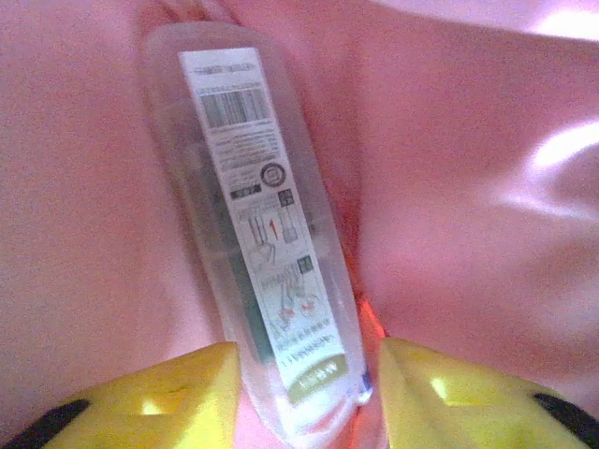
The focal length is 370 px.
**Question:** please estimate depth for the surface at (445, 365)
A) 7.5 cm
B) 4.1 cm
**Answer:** A

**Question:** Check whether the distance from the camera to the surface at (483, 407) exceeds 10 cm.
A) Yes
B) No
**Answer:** B

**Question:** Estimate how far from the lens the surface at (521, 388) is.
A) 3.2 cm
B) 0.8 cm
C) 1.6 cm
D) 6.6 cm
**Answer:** D

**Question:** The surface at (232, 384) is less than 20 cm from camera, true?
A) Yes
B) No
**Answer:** A

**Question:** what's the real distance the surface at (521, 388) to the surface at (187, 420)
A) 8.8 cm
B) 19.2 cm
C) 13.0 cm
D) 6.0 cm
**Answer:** D

